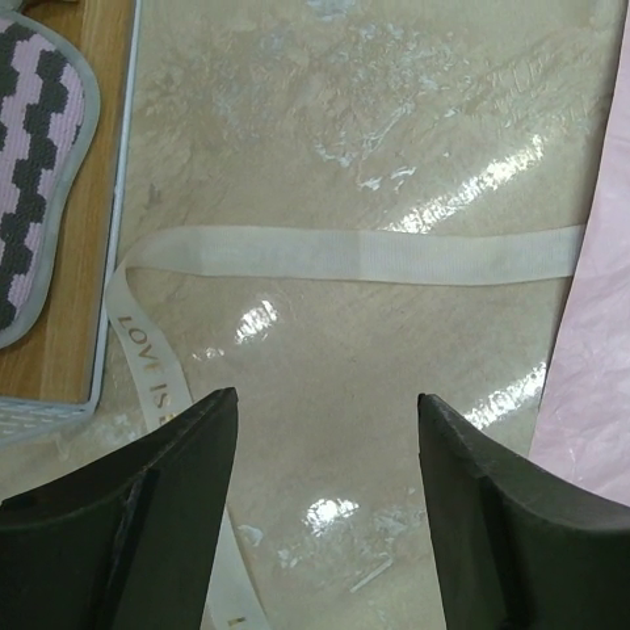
Along the direction of approach, how far does the beige ribbon seen at (360, 252) lie ahead of the tips? No need to be exact. 115 millimetres
Where is the beige ribbon seen at (360, 252) left-right relative to the gripper fingers, and how far? No need to be exact. Right 12 millimetres
